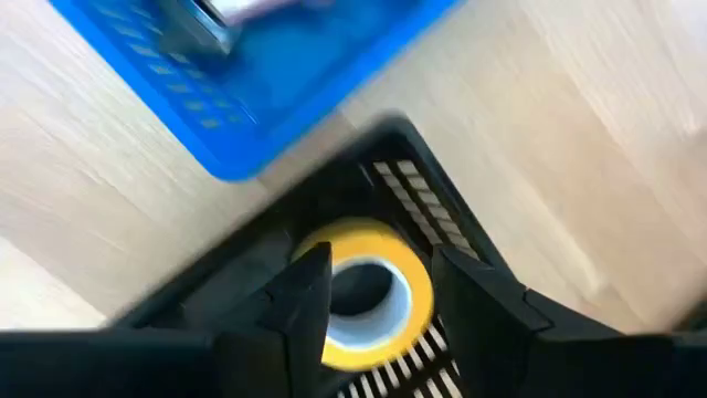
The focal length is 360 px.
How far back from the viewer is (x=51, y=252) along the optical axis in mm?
153

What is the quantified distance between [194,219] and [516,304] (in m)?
0.137

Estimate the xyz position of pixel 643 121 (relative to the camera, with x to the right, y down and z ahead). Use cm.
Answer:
(15.1, -4.0, 18.2)

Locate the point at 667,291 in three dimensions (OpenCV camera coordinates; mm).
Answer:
(181, 53, 202)

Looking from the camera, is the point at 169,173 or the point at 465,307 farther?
the point at 169,173

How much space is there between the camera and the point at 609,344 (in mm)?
44

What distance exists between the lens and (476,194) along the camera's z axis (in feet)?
0.578

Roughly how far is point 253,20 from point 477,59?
101 millimetres

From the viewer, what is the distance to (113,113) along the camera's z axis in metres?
0.148

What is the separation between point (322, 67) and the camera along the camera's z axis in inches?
6.09

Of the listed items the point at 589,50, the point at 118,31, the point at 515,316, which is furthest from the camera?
the point at 589,50

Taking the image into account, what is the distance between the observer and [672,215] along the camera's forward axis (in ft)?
0.635

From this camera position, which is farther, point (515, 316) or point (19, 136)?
point (19, 136)

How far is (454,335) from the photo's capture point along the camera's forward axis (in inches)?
3.54

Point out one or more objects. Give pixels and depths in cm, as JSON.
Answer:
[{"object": "yellow tape roll", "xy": [363, 290], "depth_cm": 16.8}]

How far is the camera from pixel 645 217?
192 millimetres

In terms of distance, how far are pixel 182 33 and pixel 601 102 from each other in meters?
0.192

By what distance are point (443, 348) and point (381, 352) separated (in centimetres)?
3.5
